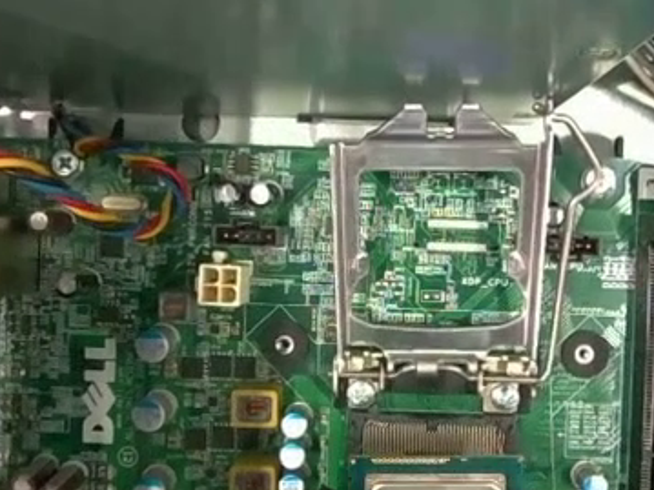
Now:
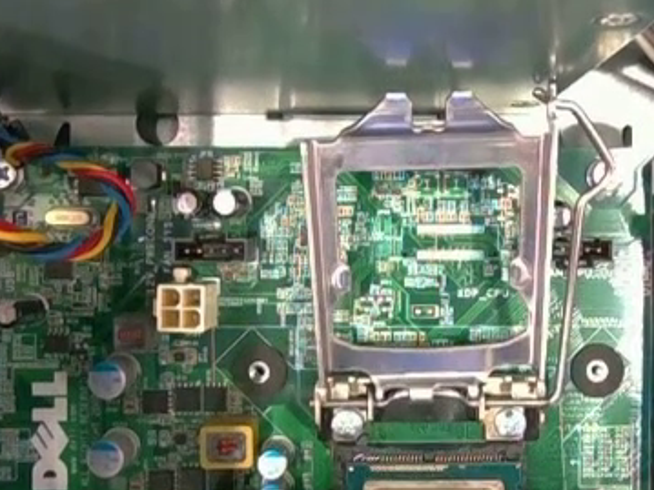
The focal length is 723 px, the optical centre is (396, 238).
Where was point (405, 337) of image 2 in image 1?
[414, 318]
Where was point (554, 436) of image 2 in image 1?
[544, 411]
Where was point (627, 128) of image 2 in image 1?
[619, 138]
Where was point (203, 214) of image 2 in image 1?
[240, 203]
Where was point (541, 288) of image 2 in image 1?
[535, 279]
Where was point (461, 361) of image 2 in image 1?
[463, 340]
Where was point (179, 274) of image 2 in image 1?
[217, 256]
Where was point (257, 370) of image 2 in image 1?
[283, 343]
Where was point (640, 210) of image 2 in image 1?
[627, 212]
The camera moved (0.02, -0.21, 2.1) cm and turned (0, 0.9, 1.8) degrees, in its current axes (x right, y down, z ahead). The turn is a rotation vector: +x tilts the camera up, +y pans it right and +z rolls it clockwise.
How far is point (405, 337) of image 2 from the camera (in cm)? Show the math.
Match in image 1: (414, 318)
Lens distortion: small
With the camera's turn undone = (414, 318) rotated by (0, -0.9, -1.8) degrees = (405, 318)
Shift in y = 318 − 337 = -19 px
Pixels from centre = 318 − 238 = 80 px
Depth = (focal length × move down − pixels from centre × move ahead) ÷ shift = (723 × (-0.21) − 80 × 2.1) ÷ (-19) = (-151.83 − 168) ÷ (-19) = -319.83 ÷ (-19) = 16.8 cm
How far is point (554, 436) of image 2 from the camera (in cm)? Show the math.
Match in image 1: (544, 411)
Lens distortion: small
With the camera's turn undone = (544, 411) rotated by (0, -0.9, -1.8) degrees = (538, 406)
Shift in y = 406 − 436 = -30 px
Pixels from centre = 406 − 238 = 168 px
Depth = (focal length × move down − pixels from centre × move ahead) ÷ shift = (723 × (-0.21) − 168 × 2.1) ÷ (-30) = (-151.83 − 352.8) ÷ (-30) = -504.63 ÷ (-30) = 16.8 cm
